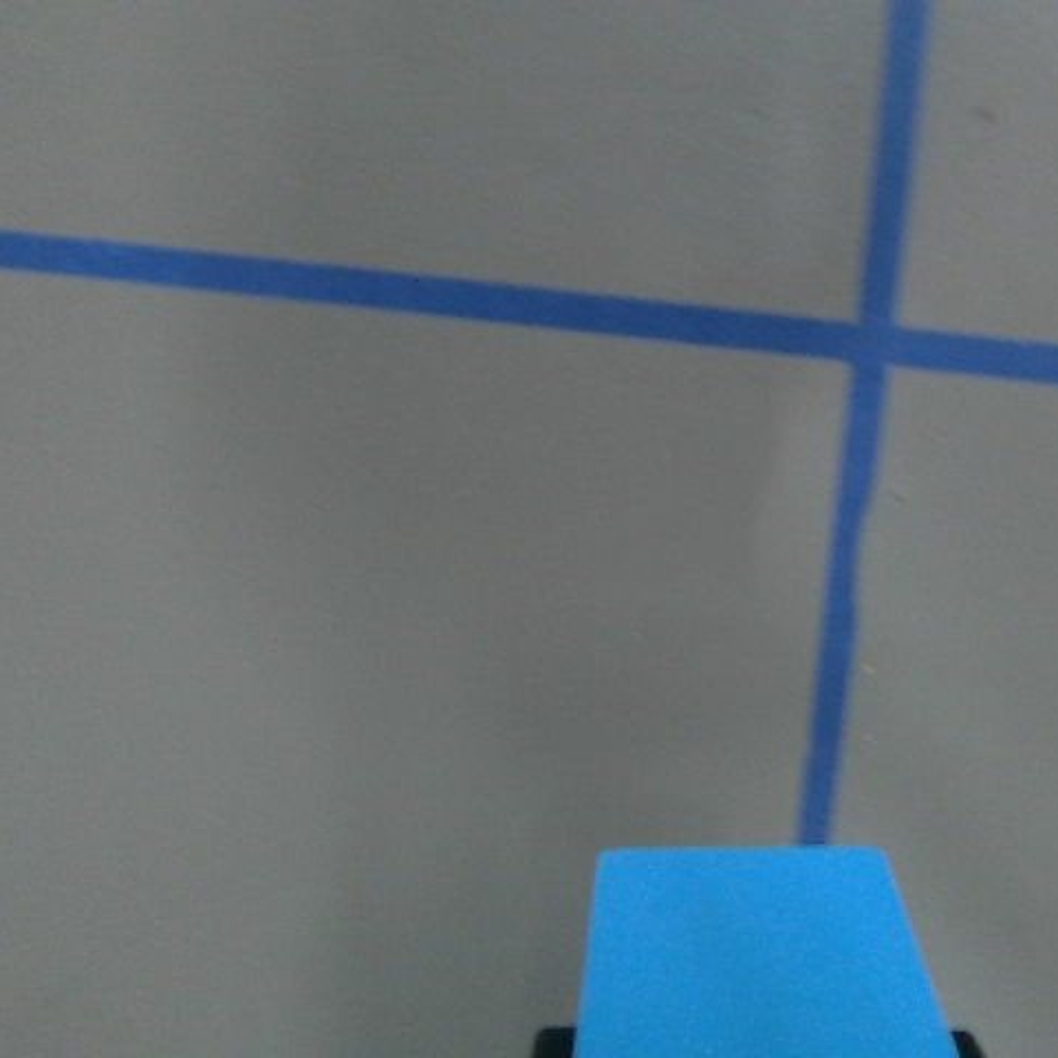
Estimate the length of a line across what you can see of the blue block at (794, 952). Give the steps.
Actual span: about 4.9 cm
Edge pixels: (589, 952), (920, 952)
Span in the image = 920 - 589 = 331 px
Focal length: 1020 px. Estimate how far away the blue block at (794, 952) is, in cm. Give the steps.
Depth = focal length * actual span / span in the image = 1020 * 4.9 / 331 = 15.1 cm
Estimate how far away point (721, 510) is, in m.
0.27
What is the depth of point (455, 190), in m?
0.26
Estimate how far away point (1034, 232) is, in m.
0.25
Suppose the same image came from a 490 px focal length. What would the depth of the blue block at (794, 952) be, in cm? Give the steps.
Depth = focal length * actual span / span in the image = 490 * 4.9 / 331 = 7.3 cm
